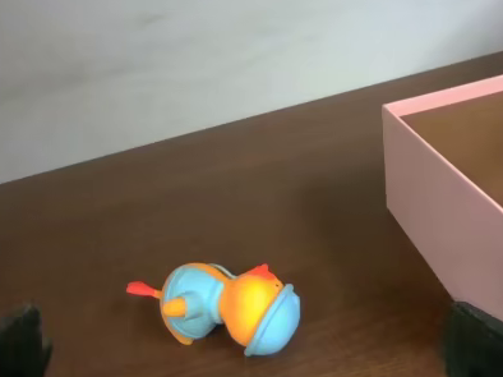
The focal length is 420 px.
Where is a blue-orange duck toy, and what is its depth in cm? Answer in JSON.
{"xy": [208, 298], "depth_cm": 27.7}
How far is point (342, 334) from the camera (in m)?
0.279
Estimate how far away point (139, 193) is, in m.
0.506
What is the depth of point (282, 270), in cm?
34.4
